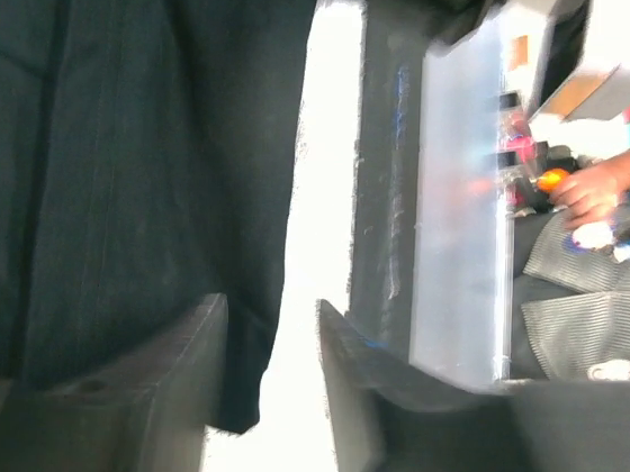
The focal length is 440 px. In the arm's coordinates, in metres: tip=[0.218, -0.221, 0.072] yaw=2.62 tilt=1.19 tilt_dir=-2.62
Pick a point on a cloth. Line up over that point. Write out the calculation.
Cloth: at (108, 124)
Spot straight below the gripper: (166, 301)
Offset right in the picture ≈ -0.033 m
Offset up in the picture ≈ 0.065 m
Picture right, in the arm's axes = (cos(yaw), sin(yaw)) = (cos(2.62), sin(2.62)) = (-0.867, 0.498)
Picture up, in the arm's axes = (-sin(yaw), cos(yaw)) = (-0.498, -0.867)
Move = offset right × picture right + offset up × picture up = -0.033 × (-0.867, 0.498) + 0.065 × (-0.498, -0.867) = (-0.004, -0.073) m
Goal = tip + move = (0.218, -0.221) + (-0.004, -0.073) = (0.214, -0.294) m
Length of the move = √((-0.004)² + (-0.073)²) = 0.073 m
Lined up before moving (within 0.02 m)? 0.073 ≥ 0.02, so no
